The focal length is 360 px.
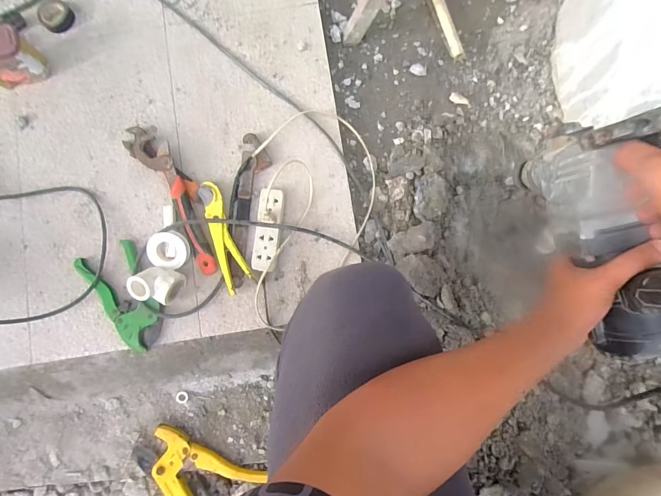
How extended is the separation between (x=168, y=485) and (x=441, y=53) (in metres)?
0.949

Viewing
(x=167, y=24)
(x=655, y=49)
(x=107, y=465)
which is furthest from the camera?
(x=167, y=24)

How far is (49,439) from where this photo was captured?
2.097ft

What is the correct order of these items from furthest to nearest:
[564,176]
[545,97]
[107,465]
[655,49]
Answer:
[545,97] → [107,465] → [655,49] → [564,176]

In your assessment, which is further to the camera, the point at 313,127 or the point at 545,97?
the point at 545,97

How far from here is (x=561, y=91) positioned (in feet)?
2.412

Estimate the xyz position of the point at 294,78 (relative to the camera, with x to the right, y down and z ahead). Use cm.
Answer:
(-6.8, -31.8, 69.1)

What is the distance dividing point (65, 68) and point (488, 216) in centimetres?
84.7

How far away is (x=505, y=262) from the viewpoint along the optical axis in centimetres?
74.0

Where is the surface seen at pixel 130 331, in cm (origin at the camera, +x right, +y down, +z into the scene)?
(-34.5, 14.5, 61.4)

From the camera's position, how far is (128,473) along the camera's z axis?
0.627 m

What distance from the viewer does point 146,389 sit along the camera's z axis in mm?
645

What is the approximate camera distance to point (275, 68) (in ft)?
2.268

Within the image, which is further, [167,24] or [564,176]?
[167,24]

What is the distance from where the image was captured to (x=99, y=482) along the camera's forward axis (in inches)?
24.84

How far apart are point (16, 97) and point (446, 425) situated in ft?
2.815

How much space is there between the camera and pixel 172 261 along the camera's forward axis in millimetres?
626

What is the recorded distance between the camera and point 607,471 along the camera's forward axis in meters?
0.597

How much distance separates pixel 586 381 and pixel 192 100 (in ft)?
2.819

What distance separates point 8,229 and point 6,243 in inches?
1.02

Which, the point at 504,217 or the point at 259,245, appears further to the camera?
the point at 504,217

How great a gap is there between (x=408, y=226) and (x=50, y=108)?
2.251 ft

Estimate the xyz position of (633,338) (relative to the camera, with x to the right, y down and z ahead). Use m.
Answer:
(0.310, 0.093, 0.376)
